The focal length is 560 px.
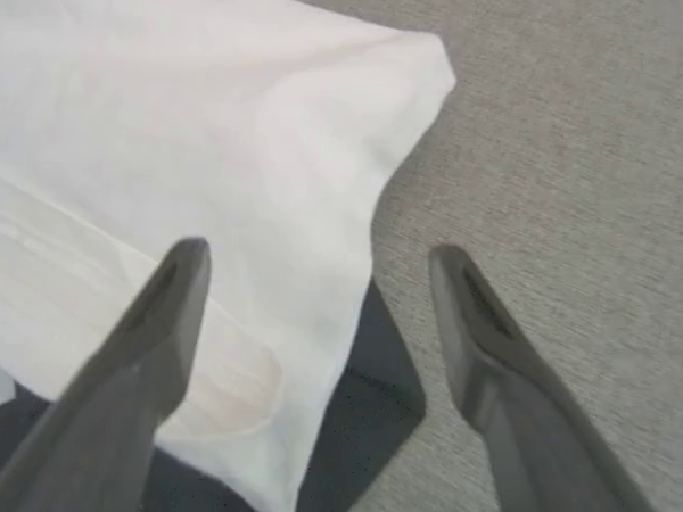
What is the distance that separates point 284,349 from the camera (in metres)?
0.171

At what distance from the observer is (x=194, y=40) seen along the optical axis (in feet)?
0.658

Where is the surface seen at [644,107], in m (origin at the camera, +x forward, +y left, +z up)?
(0.226, -0.120, 0.059)

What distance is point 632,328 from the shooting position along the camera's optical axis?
19.1 centimetres

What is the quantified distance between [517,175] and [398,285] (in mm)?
64

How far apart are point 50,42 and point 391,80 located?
129 mm

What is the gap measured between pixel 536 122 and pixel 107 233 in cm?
16.6

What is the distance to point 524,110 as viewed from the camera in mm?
225

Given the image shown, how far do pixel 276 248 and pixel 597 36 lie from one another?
0.172 meters

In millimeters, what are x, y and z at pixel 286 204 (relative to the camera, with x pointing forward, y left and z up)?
(175, 18, 16)

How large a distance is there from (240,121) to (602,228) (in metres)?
0.132

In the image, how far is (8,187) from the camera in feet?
0.603

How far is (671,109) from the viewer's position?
0.226 metres

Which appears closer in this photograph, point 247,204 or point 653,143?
point 247,204

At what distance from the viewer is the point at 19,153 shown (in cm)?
18.7

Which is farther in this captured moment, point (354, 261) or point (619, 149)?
point (619, 149)

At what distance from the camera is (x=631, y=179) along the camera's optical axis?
0.700 ft

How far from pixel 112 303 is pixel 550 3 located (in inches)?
8.75

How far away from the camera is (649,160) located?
21.7 centimetres

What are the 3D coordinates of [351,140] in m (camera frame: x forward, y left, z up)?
(0.185, -0.003, 0.038)
